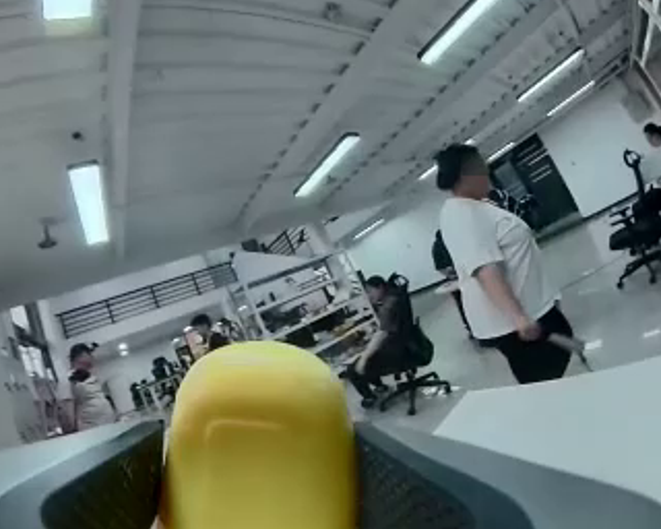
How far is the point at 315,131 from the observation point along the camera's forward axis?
283.7 cm

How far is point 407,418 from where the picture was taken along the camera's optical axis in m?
2.194

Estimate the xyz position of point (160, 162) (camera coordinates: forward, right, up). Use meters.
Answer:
(2.215, -1.354, 0.858)

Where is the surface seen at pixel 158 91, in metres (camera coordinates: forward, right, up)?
(1.588, -1.015, 1.092)

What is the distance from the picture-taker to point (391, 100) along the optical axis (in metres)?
3.152

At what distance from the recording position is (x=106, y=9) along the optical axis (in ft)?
3.081

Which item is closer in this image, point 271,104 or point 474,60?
point 271,104

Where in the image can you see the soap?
[255,499]

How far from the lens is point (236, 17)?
1417 mm

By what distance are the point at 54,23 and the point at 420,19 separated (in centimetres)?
219.8

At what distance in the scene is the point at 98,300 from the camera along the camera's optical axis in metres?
3.654

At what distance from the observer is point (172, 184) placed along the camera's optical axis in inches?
103.21

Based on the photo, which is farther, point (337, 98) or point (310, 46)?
point (337, 98)

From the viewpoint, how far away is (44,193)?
1.667 meters

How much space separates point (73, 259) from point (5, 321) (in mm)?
1605

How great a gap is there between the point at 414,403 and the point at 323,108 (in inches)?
100.45

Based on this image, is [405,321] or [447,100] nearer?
[405,321]

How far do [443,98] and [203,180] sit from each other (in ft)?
9.551
